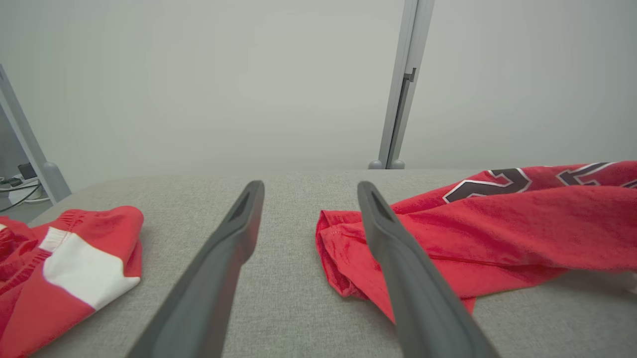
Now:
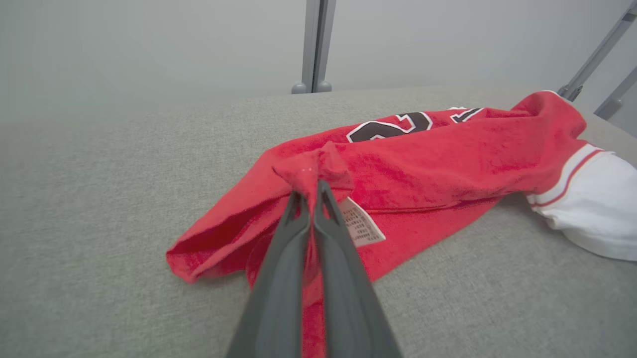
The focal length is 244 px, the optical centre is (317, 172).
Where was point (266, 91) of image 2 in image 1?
[348, 164]
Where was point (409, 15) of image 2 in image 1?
[477, 109]
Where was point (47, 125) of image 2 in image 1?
[218, 176]
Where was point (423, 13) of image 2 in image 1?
[489, 107]
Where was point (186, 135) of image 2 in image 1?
[312, 193]
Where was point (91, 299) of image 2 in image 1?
[270, 287]
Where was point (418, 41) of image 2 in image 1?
[486, 129]
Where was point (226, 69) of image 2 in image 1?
[319, 146]
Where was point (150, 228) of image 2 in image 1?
[301, 250]
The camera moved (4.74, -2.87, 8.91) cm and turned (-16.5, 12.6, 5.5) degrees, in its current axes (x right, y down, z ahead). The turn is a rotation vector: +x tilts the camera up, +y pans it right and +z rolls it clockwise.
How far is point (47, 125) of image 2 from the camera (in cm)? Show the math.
In image 1: (218, 176)
Lens distortion: too large to triangulate
Estimated depth ≈ 24.8 cm
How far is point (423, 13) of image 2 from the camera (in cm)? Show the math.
In image 1: (489, 107)
Lens distortion: small
Corrected for the turn = (489, 107) rotated by (16.5, -12.6, -5.5) degrees = (424, 22)
Parallax in y = 22 - 13 = 9 px, too small to triangulate
Estimated depth ≈ 58.0 cm
